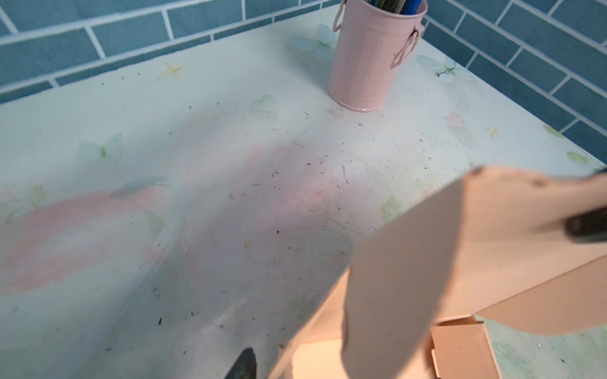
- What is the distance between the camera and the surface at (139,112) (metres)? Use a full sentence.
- From where the picture was taken, the surface at (139,112) is about 0.315 m away.
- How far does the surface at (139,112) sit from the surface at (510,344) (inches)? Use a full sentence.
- The distance separating the surface at (510,344) and the surface at (139,112) is roughly 18.9 in.
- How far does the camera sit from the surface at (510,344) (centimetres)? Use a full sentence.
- The camera is separated from the surface at (510,344) by 22.0 cm.
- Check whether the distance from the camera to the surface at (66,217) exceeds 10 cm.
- yep
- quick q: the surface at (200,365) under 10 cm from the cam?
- nope
